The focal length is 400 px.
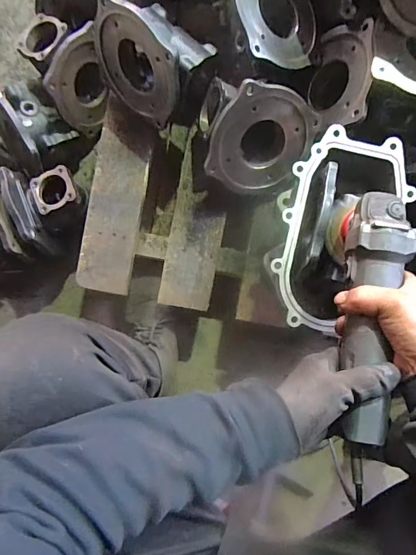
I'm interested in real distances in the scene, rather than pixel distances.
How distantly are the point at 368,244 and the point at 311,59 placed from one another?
1.200ft

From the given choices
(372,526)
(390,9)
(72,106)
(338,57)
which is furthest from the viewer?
(72,106)

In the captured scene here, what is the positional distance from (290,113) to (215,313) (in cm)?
39.1

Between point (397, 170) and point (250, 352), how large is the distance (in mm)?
428

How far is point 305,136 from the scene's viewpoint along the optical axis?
2.038ft

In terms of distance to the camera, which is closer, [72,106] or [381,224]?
[381,224]

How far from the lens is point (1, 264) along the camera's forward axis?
84.0 centimetres

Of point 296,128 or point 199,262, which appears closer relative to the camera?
point 296,128

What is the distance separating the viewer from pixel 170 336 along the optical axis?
73.3 centimetres

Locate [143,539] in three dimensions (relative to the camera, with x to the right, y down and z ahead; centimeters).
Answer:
(-6.3, 26.3, 37.5)

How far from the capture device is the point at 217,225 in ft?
2.29

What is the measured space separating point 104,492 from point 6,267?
0.67m

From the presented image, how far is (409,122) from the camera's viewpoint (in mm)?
636

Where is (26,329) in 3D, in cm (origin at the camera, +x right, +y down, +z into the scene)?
(-15.5, 4.8, 34.8)

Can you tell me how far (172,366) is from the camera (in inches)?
28.59

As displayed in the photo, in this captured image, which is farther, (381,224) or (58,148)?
(58,148)

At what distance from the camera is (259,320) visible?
663 mm

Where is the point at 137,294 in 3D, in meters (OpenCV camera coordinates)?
(-0.132, 0.040, 0.770)

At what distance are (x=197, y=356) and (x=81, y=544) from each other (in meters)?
0.55

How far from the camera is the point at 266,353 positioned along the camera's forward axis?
2.612ft

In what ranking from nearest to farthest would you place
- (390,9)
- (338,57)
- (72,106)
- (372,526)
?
(372,526) → (390,9) → (338,57) → (72,106)

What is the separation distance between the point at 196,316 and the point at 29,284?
0.35 meters

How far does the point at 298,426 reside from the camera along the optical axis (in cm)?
34.8
